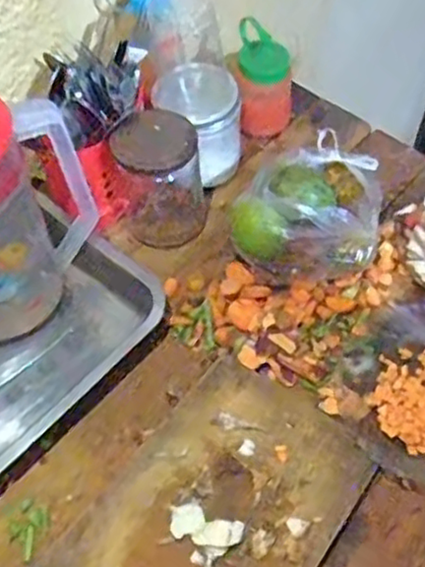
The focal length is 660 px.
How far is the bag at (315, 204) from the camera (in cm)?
69.6
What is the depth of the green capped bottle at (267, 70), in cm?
80.8
